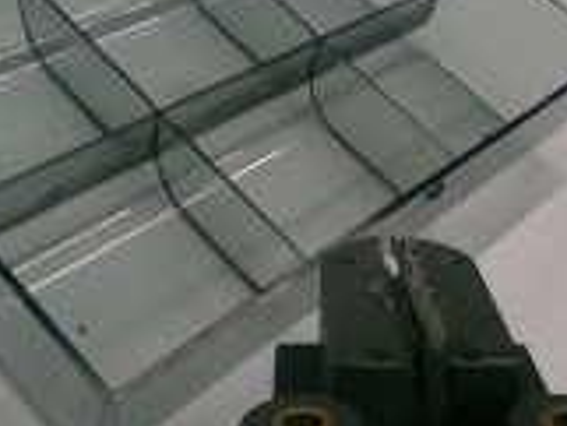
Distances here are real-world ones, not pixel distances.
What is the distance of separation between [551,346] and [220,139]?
11.0 cm

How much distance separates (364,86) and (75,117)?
8.1 centimetres

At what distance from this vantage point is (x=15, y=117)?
213 mm

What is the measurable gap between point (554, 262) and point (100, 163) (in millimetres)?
136

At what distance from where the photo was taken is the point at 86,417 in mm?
137

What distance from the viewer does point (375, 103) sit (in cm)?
21.9

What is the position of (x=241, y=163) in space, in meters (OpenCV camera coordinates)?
(-0.012, -0.014, 0.220)

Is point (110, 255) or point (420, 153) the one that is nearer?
point (110, 255)

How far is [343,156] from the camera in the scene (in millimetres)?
233

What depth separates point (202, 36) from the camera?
25.1 cm

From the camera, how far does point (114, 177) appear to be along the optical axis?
0.200m

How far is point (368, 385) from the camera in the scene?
0.080 metres

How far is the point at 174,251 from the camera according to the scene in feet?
0.648

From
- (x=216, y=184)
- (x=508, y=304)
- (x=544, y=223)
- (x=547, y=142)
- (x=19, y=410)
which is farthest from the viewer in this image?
(x=547, y=142)

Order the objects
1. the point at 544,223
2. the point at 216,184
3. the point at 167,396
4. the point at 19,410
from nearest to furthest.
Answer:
1. the point at 167,396
2. the point at 19,410
3. the point at 216,184
4. the point at 544,223

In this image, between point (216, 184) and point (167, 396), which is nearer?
point (167, 396)

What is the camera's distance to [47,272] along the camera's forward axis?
0.185 meters

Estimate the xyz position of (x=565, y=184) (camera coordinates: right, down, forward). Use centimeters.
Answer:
(9.4, -0.9, 25.4)

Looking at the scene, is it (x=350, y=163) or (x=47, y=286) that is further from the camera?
(x=350, y=163)

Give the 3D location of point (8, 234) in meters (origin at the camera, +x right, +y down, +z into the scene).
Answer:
(-0.065, 0.005, 0.184)

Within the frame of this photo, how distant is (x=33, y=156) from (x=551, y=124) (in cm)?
14.8

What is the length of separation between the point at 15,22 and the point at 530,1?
0.496ft

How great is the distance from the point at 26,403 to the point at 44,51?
4.03 inches
